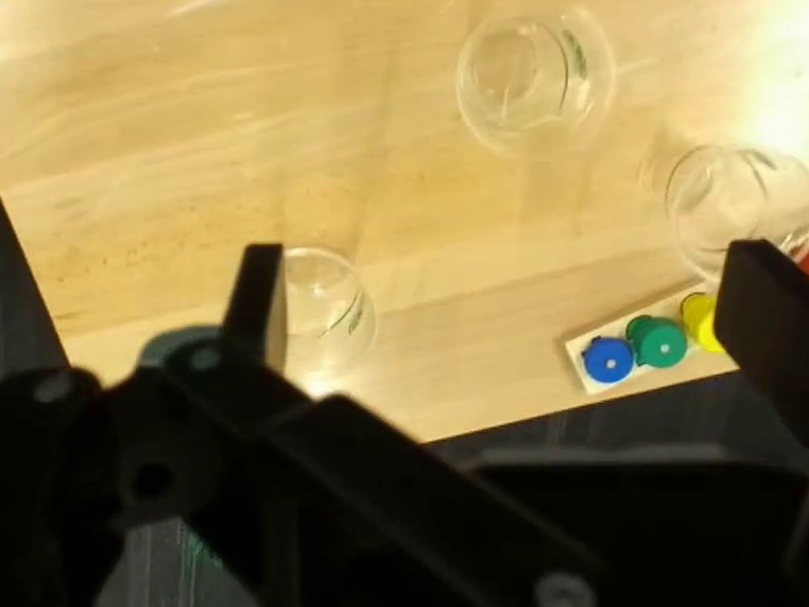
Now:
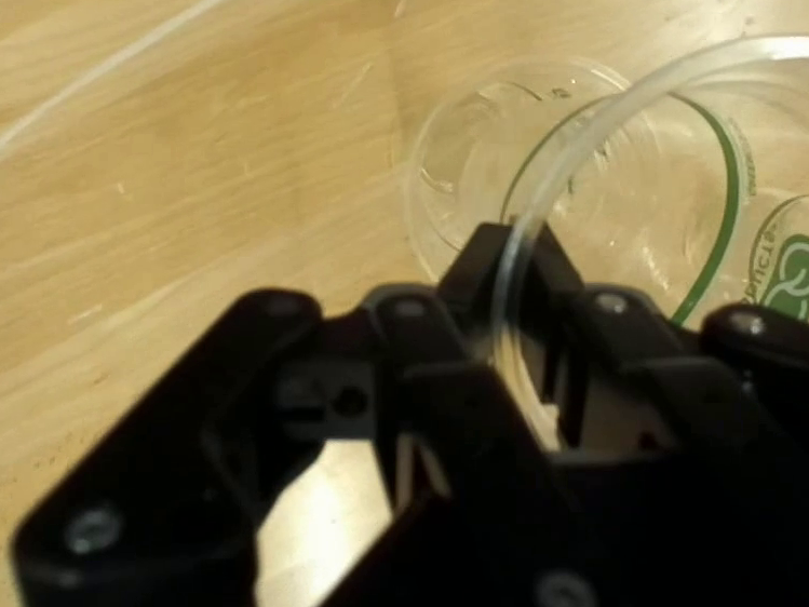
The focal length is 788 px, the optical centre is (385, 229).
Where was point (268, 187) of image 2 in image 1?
[374, 62]
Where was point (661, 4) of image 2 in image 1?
[657, 3]
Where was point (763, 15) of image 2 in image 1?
[725, 25]
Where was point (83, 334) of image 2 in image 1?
[235, 129]
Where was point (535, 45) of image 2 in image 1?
[567, 11]
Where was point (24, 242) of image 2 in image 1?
[216, 60]
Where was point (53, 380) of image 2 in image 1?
[208, 155]
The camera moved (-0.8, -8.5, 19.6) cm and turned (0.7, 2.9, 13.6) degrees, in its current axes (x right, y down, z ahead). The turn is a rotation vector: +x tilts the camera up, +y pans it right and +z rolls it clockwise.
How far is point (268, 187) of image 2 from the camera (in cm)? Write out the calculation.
Same point in image 1: (374, 62)
Lens distortion: small
With the camera's turn undone = (374, 62) rotated by (-0.7, -2.9, -13.6) degrees = (297, 83)
Disparity in y = 83 − 187 = -104 px
Pixels from centre = 83 − 229 = -146 px
Depth = (focal length × move down − pixels from centre × move ahead) / disparity = (788 × (-8.5) − (-146) × 19.6) / (-104) = (-6698 − (-2861.6)) / (-104) = -3836.4 / (-104) = 36.9 cm
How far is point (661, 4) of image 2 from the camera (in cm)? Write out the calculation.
Same point in image 1: (657, 3)
Lens distortion: small
With the camera's turn undone = (657, 3) rotated by (-0.7, -2.9, -13.6) degrees = (554, -35)
Disparity in x = 554 − 661 = -107 px
Pixels from centre = 554 − 385 = 169 px
Depth = (focal length × move right − pixels from centre × move ahead) / disparity = (788 × (-0.8) − 169 × 19.6) / (-107) = (-630.4 − 3312.4) / (-107) = -3942.8 / (-107) = 36.8 cm
